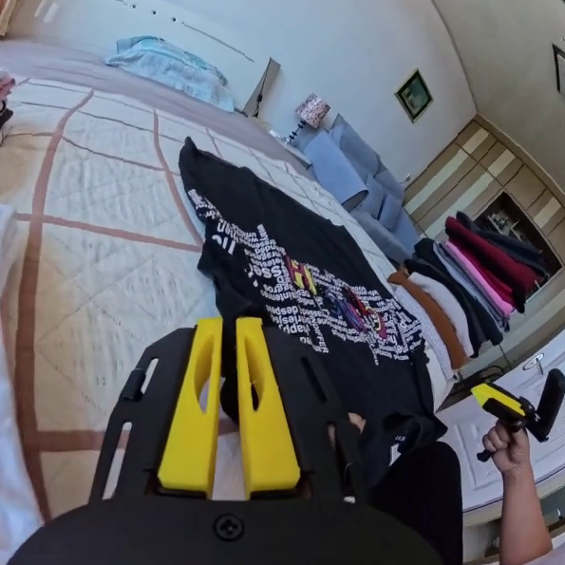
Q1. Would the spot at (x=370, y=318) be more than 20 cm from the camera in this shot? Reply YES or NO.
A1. YES.

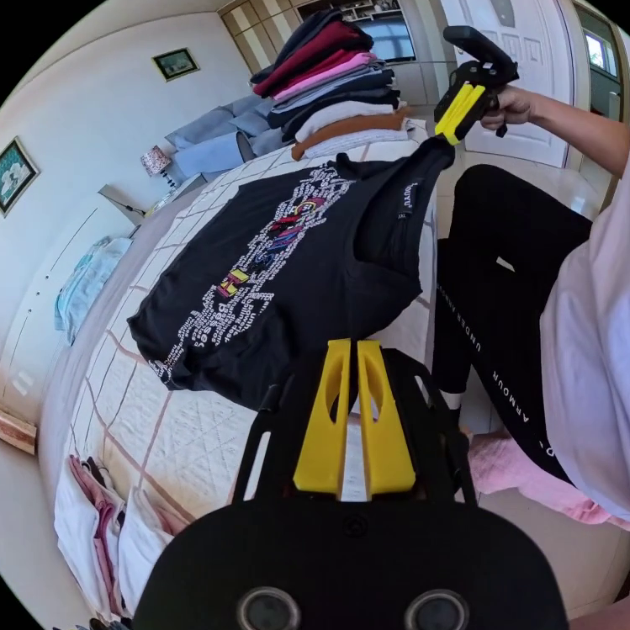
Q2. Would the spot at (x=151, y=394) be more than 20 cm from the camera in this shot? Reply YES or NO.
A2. YES.

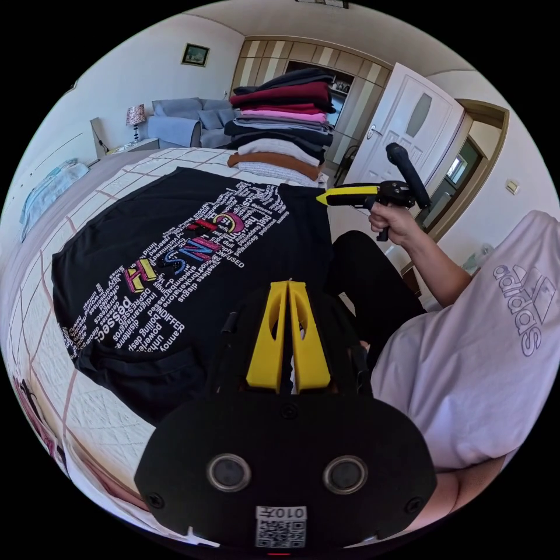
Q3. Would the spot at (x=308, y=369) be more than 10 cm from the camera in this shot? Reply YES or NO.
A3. NO.

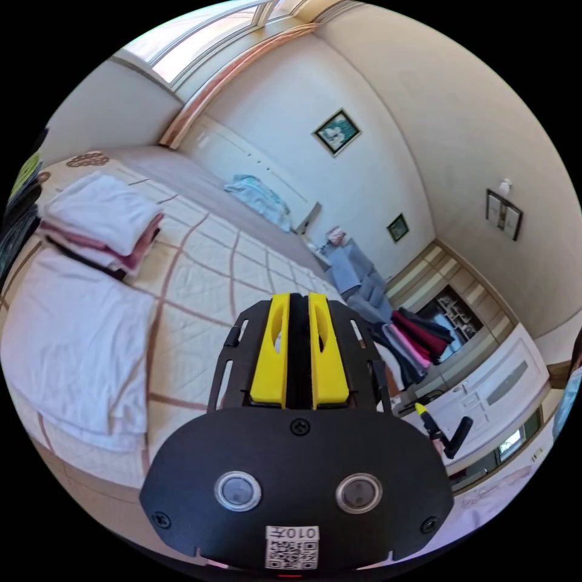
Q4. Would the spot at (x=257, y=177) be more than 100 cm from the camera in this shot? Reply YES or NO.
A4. YES.

